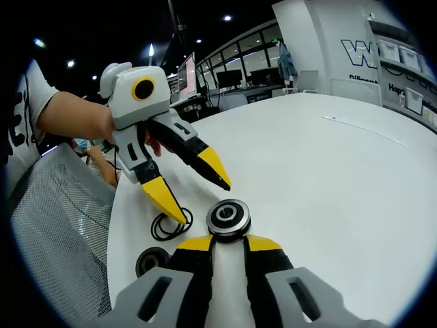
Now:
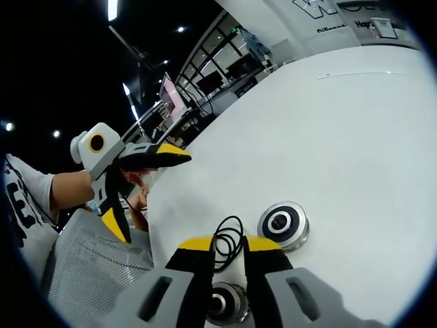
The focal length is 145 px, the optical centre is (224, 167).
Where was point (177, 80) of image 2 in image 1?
[200, 62]
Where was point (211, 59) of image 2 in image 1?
[241, 57]
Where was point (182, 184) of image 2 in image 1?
[163, 157]
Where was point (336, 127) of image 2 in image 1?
[313, 162]
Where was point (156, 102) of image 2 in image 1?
[171, 74]
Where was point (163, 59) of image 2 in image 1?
[197, 38]
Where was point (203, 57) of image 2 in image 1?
[235, 52]
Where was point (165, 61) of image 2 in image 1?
[198, 41]
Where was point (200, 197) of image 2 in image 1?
[173, 173]
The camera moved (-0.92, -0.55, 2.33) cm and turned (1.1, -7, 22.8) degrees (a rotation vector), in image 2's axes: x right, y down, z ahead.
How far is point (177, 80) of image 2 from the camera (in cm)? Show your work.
Match in image 1: (200, 62)
Lens distortion: too large to triangulate
Depth by eye: about 426.2 cm
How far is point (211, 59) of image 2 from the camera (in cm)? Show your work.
Match in image 1: (241, 57)
Lens distortion: too large to triangulate
Depth by eye: about 320.3 cm
